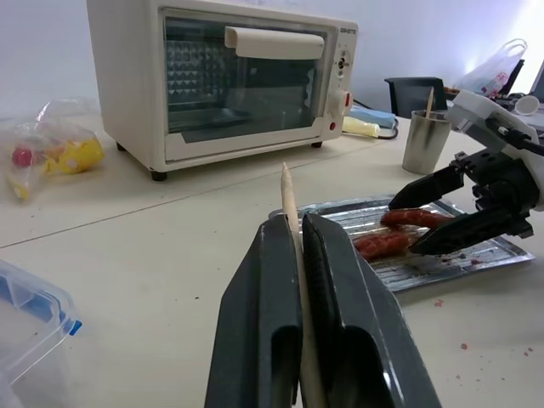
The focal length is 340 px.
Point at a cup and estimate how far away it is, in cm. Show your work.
Position in the image: (427, 135)
Opposite edges: (408, 138), (444, 145)
Size in the image = √((444 - 408)² + (145 - 138)²) = 37 px
Physical size ≈ 5.2 cm
Distance from the camera = focal length × physical size / size in the image = 340 × 5.2 / 37 = 47.8 cm
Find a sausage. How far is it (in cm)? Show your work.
Position in the image: (375, 246)
Opposite edges: (379, 234), (385, 257)
Size in the image = √((385 - 379)² + (257 - 234)²) = 24 px
Physical size ≈ 2.1 cm
Distance from the camera = focal length × physical size / size in the image = 340 × 2.1 / 24 = 29.8 cm
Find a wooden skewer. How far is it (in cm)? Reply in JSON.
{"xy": [310, 376], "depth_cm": 6.5}
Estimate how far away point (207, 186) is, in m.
0.407
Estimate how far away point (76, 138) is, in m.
0.400
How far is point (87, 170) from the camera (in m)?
0.416
